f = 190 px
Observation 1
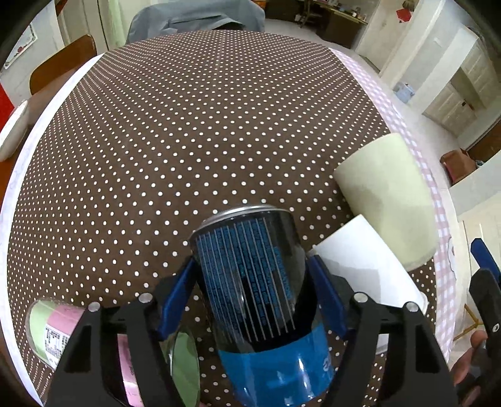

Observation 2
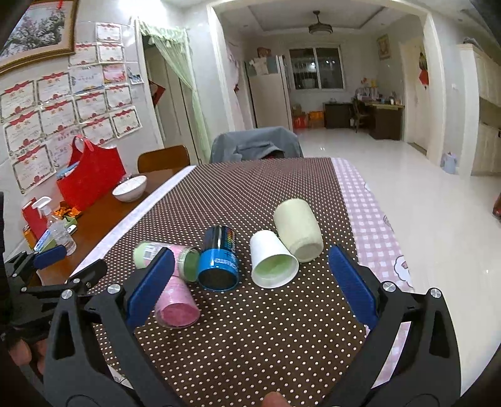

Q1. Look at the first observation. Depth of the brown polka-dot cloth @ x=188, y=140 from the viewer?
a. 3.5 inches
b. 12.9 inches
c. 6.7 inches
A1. c.

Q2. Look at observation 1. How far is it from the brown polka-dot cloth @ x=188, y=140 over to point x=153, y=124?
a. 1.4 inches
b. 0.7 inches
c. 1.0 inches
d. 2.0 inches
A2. d.

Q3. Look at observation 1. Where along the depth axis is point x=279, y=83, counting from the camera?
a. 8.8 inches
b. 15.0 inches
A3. a.

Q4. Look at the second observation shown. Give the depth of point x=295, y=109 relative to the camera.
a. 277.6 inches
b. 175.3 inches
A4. b.

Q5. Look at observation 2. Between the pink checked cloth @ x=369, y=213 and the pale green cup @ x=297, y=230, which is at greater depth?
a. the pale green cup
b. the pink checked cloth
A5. b.

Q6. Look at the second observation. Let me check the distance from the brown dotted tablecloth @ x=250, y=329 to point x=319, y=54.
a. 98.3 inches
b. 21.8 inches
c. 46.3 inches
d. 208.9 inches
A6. d.

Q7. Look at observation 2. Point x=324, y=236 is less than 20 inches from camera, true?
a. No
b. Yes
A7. b.

